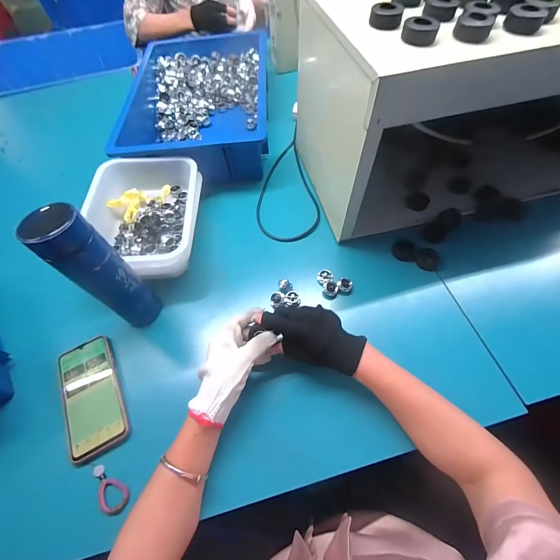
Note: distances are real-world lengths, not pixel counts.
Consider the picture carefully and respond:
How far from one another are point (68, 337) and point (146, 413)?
27.9cm

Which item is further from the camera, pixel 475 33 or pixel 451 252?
pixel 451 252

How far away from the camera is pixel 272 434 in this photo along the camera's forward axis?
418mm

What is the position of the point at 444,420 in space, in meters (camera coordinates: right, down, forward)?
(0.191, 0.163, 0.337)

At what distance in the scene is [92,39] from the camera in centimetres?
134.8

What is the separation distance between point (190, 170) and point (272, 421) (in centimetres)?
47.1

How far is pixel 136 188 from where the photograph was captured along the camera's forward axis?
23.25 inches

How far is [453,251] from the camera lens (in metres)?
0.53

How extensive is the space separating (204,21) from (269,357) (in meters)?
1.14

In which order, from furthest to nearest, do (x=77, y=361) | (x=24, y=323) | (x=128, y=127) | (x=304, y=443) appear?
(x=128, y=127) → (x=24, y=323) → (x=77, y=361) → (x=304, y=443)

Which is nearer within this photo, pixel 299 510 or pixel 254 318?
pixel 254 318

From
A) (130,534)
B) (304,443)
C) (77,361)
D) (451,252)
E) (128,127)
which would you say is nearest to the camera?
(130,534)

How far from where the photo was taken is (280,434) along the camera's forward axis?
1.378ft

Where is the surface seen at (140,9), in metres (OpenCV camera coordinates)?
(-0.483, -0.937, 1.007)

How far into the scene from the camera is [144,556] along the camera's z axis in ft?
1.03

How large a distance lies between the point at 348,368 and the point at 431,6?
46.3 cm

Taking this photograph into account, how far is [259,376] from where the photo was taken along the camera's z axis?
0.44m

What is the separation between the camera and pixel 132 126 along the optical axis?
0.75m

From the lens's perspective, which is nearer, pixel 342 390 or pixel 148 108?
pixel 342 390

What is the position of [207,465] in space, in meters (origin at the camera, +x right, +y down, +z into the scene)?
(-0.090, 0.230, 0.358)

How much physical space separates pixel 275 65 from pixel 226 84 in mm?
200

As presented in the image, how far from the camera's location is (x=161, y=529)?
32.3 cm

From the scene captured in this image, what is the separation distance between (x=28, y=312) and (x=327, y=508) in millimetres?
725
